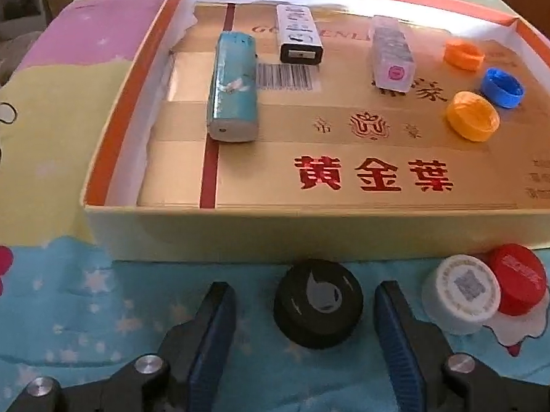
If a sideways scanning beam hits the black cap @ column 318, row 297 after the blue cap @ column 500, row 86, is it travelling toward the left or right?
left
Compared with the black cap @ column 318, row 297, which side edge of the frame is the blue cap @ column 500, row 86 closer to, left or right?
right
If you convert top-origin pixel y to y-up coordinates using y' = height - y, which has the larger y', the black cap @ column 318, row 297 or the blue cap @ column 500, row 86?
the blue cap
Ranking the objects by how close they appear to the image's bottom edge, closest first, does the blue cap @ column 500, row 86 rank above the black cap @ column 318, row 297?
no
